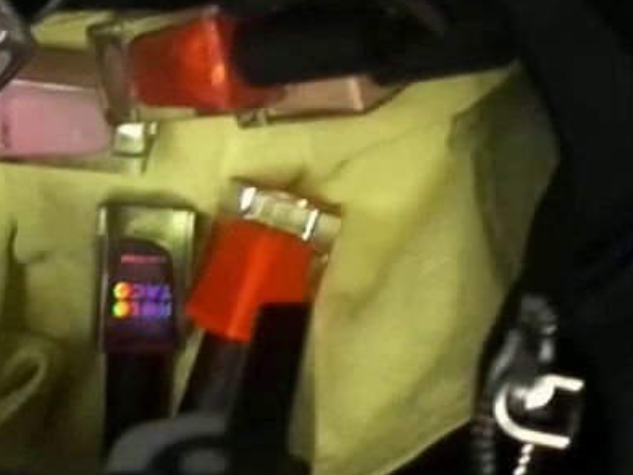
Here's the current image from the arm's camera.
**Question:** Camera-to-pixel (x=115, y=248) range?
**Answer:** 0.358 m

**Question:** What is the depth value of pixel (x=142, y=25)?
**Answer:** 0.296 m

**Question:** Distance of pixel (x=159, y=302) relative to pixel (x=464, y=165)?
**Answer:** 0.102 m

